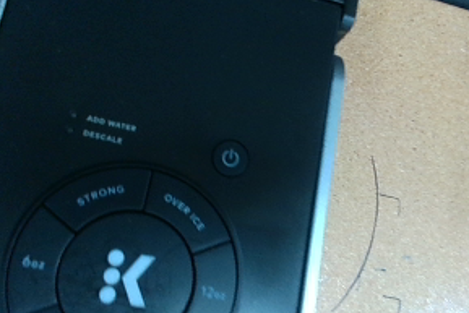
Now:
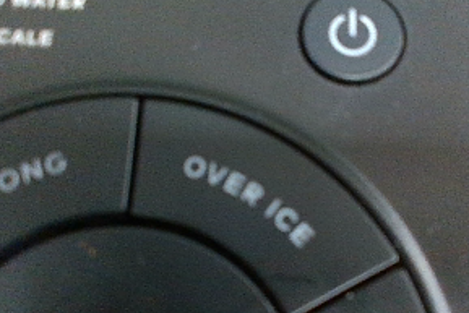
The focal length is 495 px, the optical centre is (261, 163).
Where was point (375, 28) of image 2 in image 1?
[239, 157]
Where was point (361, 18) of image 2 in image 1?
[234, 152]
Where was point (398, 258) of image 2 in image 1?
[230, 239]
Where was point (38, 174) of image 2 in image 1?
[113, 192]
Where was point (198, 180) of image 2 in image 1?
[169, 203]
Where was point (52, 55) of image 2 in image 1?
[121, 148]
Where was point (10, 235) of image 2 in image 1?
[101, 212]
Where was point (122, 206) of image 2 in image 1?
[141, 208]
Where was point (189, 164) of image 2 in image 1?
[166, 196]
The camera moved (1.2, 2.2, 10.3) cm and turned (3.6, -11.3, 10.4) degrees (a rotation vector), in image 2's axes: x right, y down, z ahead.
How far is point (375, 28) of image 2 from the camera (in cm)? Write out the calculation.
Match in image 1: (239, 157)
Lens distortion: small
Without the rotation = (239, 157) rotated by (-3.6, 11.3, -10.4) degrees = (339, 183)
Disparity in y = 183 - 28 = 155 px
Pixels from centre = 183 - 163 = 20 px
Depth = (focal length * move down - pixels from centre * move ahead) / disparity = (495 * 2.2 - 20 * 10.3) / 155 = (1089 - 206) / 155 = 883 / 155 = 5.7 cm
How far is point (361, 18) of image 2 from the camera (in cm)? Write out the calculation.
Match in image 1: (234, 152)
Lens distortion: small
Without the rotation = (234, 152) rotated by (-3.6, 11.3, -10.4) degrees = (333, 179)
Disparity in y = 179 - 18 = 161 px
Pixels from centre = 179 - 163 = 16 px
Depth = (focal length * move down - pixels from centre * move ahead) / disparity = (495 * 2.2 - 16 * 10.3) / 161 = (1089 - 164.8) / 161 = 924.2 / 161 = 5.7 cm
